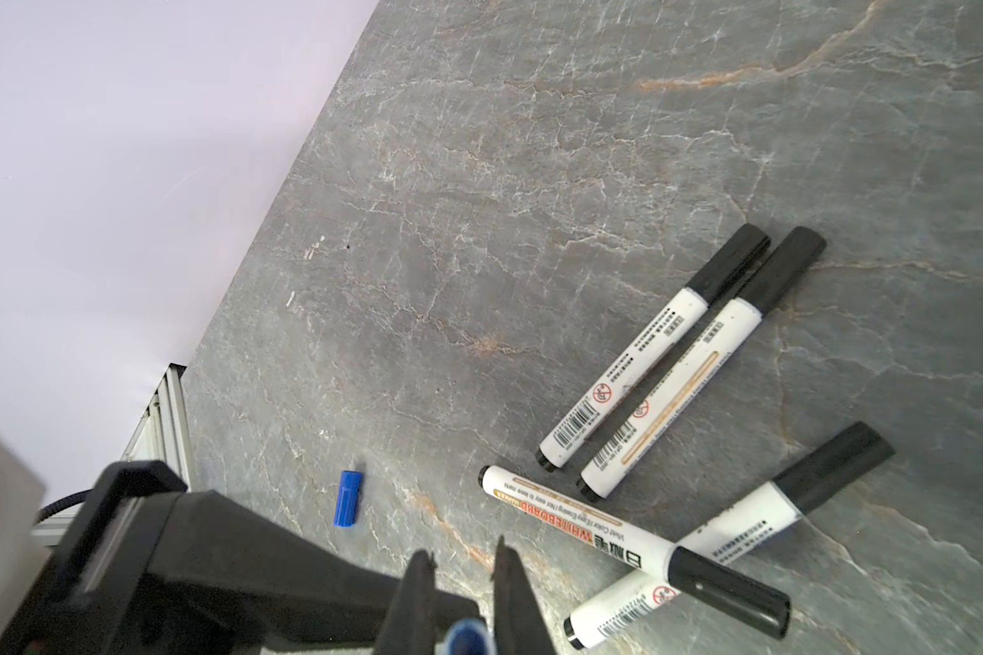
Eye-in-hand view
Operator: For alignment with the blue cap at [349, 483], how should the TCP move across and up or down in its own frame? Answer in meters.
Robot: Left by 0.078 m, down by 0.145 m
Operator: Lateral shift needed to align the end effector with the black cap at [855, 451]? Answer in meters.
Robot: Right by 0.133 m
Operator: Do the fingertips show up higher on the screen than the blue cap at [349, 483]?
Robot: No
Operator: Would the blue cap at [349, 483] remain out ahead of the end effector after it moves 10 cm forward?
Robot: Yes
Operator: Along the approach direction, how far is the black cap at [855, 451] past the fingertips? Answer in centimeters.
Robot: 4.8 cm
